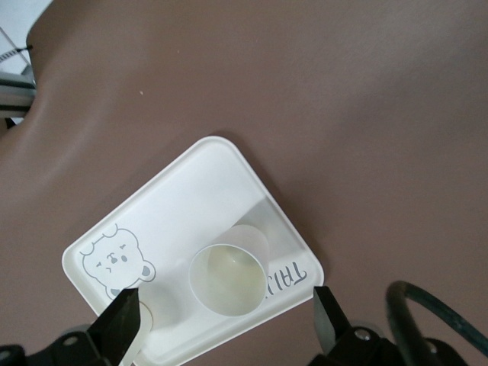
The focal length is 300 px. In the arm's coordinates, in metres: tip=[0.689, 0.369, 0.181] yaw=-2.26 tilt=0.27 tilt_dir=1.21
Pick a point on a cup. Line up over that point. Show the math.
Cup: pixel (229, 270)
Going straight down, the gripper lands at: (274, 206)
Offset right in the image ≈ -0.046 m
Offset up in the image ≈ -0.072 m
Image right, in the arm's axes = (cos(yaw), sin(yaw)) = (cos(-2.26), sin(-2.26)) = (-0.636, -0.772)
Image up, in the arm's axes = (-sin(yaw), cos(yaw)) = (0.772, -0.636)
Move = offset right · image right + offset up · image up = -0.046 · (-0.636, -0.772) + (-0.072) · (0.772, -0.636) = (-0.026, 0.081) m
New position = tip + move = (0.689, 0.369) + (-0.026, 0.081) = (0.663, 0.450) m
Distance to move = √((-0.026)² + 0.081²) = 0.085 m
Already lined up (within 0.02 m)? 0.085 ≥ 0.02, so no
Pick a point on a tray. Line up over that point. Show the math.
Tray: pixel (142, 247)
Going straight down, the gripper lands at: (274, 206)
Offset right in the image ≈ -0.173 m
Offset up in the image ≈ -0.066 m
Image right, in the arm's axes = (cos(yaw), sin(yaw)) = (cos(-2.26), sin(-2.26)) = (-0.636, -0.772)
Image up, in the arm's axes = (-sin(yaw), cos(yaw)) = (0.772, -0.636)
Move = offset right · image right + offset up · image up = -0.173 · (-0.636, -0.772) + (-0.066) · (0.772, -0.636) = (0.059, 0.176) m
New position = tip + move = (0.689, 0.369) + (0.059, 0.176) = (0.748, 0.545) m
Distance to move = √(0.059² + 0.176²) = 0.186 m
Already lined up (within 0.02 m)? 0.186 ≥ 0.02, so no
